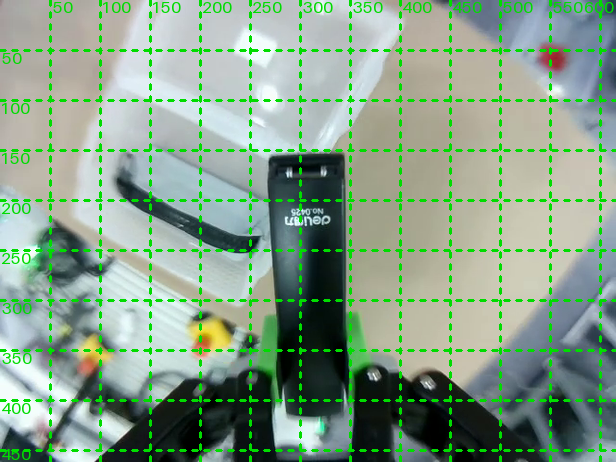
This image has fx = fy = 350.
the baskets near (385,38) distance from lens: 35 cm
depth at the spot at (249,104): 44 cm
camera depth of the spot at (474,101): 42 cm
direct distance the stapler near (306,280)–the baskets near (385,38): 35 cm
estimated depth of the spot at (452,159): 46 cm
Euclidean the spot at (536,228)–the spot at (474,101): 24 cm
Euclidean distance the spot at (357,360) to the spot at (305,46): 41 cm
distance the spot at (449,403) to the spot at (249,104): 43 cm
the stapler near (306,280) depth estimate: 12 cm
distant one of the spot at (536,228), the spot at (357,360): the spot at (536,228)
